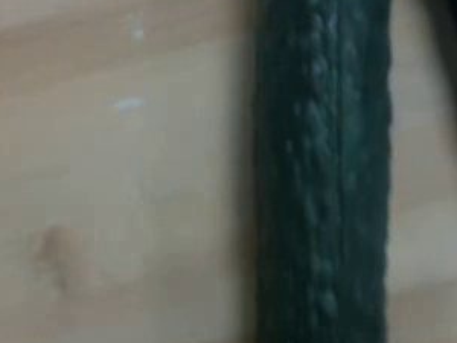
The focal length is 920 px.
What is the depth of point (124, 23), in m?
0.298
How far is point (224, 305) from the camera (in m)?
0.274
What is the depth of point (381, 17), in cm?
25.6
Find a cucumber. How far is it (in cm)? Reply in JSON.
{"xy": [322, 107], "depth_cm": 24.4}
